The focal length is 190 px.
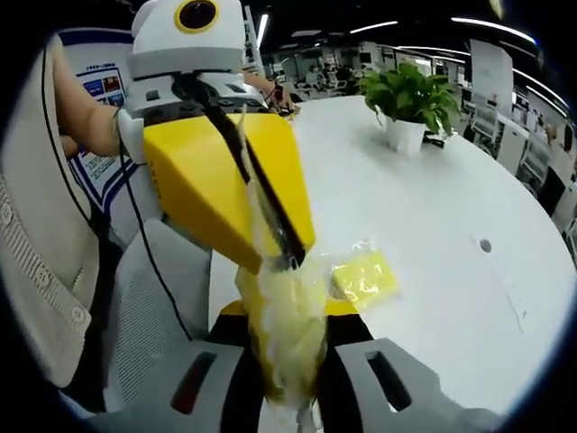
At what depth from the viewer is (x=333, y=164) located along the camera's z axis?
58.4 centimetres

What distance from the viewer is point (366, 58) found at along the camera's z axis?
12.725ft

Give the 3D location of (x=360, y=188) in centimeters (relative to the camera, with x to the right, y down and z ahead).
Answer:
(18.5, -6.7, 47.6)

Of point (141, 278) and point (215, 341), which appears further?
point (141, 278)

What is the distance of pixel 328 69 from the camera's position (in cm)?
442.0

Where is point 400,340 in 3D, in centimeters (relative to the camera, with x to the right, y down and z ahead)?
(16.5, 18.9, 20.1)

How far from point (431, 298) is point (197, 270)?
1.457 ft

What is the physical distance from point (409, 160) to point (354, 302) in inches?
21.12

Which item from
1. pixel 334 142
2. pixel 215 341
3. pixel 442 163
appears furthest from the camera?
pixel 334 142

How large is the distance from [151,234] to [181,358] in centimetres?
31.7

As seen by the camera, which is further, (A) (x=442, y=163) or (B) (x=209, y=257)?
(A) (x=442, y=163)

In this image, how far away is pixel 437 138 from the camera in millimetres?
593

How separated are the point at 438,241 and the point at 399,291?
152mm

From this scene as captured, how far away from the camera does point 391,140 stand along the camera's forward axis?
22.93 inches

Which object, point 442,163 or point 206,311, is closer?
point 206,311

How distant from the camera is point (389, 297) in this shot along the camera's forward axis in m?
0.259

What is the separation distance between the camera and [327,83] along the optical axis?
4.610 metres

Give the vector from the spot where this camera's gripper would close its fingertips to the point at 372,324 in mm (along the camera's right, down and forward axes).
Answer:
(115, 113, 107)

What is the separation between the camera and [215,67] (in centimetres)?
9.2

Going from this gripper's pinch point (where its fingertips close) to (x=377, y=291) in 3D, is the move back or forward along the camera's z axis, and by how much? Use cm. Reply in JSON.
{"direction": "forward", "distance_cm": 11.0}

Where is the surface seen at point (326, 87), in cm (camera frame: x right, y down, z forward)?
(108.5, -371.1, 467.5)

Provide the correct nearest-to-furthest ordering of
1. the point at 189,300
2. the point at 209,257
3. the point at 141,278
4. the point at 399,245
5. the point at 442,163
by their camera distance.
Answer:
the point at 141,278
the point at 189,300
the point at 399,245
the point at 209,257
the point at 442,163

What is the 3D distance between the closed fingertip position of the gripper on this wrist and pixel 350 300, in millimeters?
148

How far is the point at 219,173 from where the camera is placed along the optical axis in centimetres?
4.3

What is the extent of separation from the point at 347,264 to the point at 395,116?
1.674 ft

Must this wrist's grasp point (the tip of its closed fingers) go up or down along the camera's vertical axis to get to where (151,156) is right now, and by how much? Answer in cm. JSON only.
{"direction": "up", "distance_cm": 7.1}

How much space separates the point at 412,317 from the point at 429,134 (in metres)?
0.758
